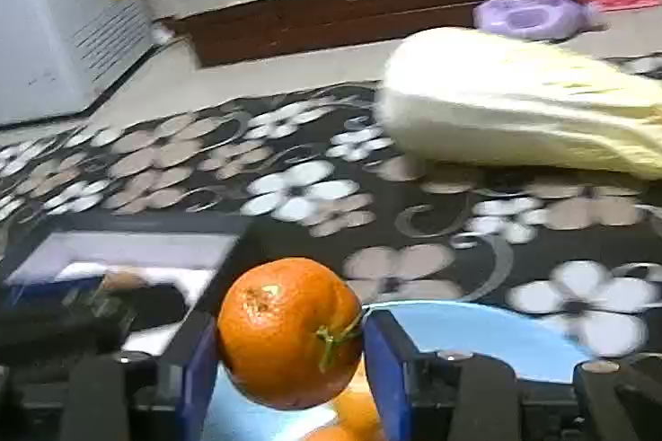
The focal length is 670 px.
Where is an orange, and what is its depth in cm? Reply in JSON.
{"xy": [290, 331], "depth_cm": 13.1}
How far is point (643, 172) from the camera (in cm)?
35.3
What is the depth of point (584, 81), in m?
0.365
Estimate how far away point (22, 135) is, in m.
2.068
